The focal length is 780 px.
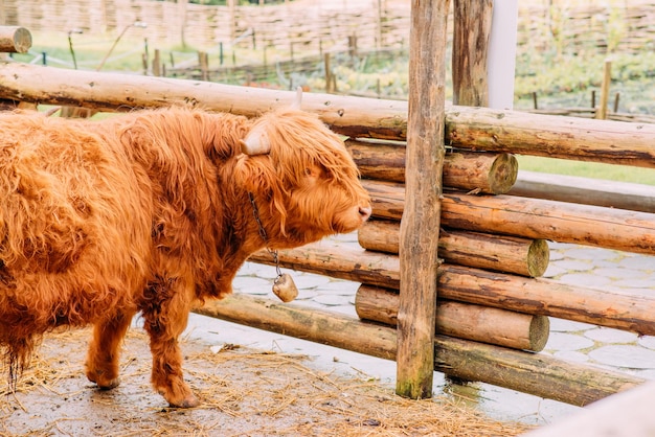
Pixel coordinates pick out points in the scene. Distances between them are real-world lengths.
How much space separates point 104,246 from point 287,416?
57.3 inches

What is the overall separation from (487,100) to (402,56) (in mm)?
15213

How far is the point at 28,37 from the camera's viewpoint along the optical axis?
5719mm

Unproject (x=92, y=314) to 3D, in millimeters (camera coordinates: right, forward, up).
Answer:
(-1035, 3451, -422)

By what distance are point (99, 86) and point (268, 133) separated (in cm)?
195

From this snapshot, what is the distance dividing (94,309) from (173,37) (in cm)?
1987

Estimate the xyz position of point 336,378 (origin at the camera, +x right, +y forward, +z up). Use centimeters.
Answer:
(5, 475, -97)

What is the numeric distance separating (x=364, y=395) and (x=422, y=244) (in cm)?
97

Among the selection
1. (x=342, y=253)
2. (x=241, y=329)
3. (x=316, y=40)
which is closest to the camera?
(x=342, y=253)

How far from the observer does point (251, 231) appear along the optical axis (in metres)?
3.97

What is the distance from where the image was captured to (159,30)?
73.6ft

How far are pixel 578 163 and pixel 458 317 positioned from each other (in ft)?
24.5

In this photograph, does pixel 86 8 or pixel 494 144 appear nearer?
pixel 494 144

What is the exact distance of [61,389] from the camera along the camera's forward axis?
181 inches

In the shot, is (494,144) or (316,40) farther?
(316,40)

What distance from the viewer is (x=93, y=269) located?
335 centimetres

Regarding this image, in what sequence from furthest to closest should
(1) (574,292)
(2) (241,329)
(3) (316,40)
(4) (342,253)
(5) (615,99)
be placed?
(3) (316,40) > (5) (615,99) > (2) (241,329) > (4) (342,253) > (1) (574,292)

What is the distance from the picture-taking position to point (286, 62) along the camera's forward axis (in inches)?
746

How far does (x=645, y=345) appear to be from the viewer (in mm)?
5402

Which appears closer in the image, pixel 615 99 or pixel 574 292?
pixel 574 292

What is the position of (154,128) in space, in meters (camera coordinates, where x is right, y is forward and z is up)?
(-0.85, 3.84, 0.44)

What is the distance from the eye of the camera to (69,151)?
3.44 metres

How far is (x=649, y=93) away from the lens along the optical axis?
1522 centimetres
